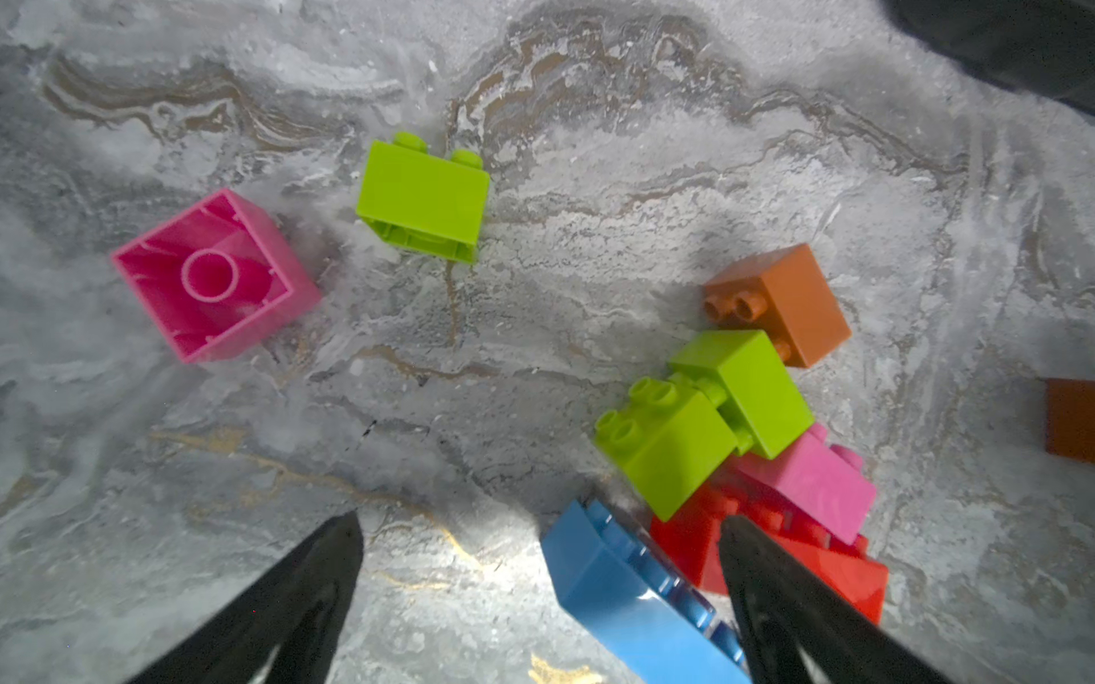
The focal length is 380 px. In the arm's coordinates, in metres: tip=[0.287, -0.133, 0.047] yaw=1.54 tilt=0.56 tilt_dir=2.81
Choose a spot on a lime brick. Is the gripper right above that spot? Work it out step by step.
Lime brick: pixel (424, 195)
Spot straight below the gripper: (518, 484)
Error right in the picture ~ -0.030 m
Error up in the picture ~ 0.083 m
Picture right, in the arm's axes = (cos(yaw), sin(yaw)) = (cos(1.54), sin(1.54)) = (0.031, 1.000)
Picture up, in the arm's axes = (-sin(yaw), cos(yaw)) = (-1.000, 0.031)
Move = error right * picture right + error up * picture up = -0.030 * (0.031, 1.000) + 0.083 * (-1.000, 0.031) = (-0.084, -0.027) m
Target = tip + move = (0.287, -0.133) + (-0.084, -0.027) = (0.203, -0.160) m
Distance to move = sqrt((-0.084)**2 + (-0.027)**2) = 0.088 m
Lined up (within 0.02 m)? 0.088 >= 0.02, so no
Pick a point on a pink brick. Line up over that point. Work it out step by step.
Pink brick: pixel (811, 473)
Spot straight below the gripper: (518, 484)
Error right in the picture ~ 0.086 m
Error up in the picture ~ 0.009 m
Picture right, in the arm's axes = (cos(yaw), sin(yaw)) = (cos(1.54), sin(1.54)) = (0.031, 1.000)
Picture up, in the arm's axes = (-sin(yaw), cos(yaw)) = (-1.000, 0.031)
Move = error right * picture right + error up * picture up = 0.086 * (0.031, 1.000) + 0.009 * (-1.000, 0.031) = (-0.006, 0.086) m
Target = tip + move = (0.287, -0.133) + (-0.006, 0.086) = (0.281, -0.047) m
Distance to move = sqrt((-0.006)**2 + 0.086**2) = 0.086 m
Already lined up (within 0.02 m)? 0.086 >= 0.02, so no
